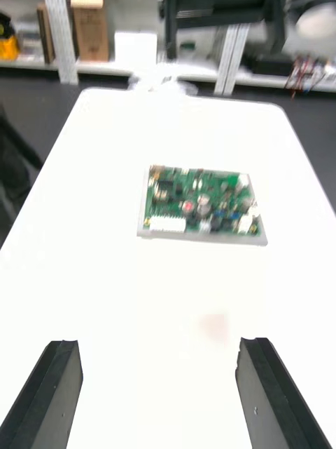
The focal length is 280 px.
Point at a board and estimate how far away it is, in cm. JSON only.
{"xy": [168, 201], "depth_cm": 44.6}
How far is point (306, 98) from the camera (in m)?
2.726
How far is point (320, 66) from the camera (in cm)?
248.0
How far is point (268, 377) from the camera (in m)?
0.095
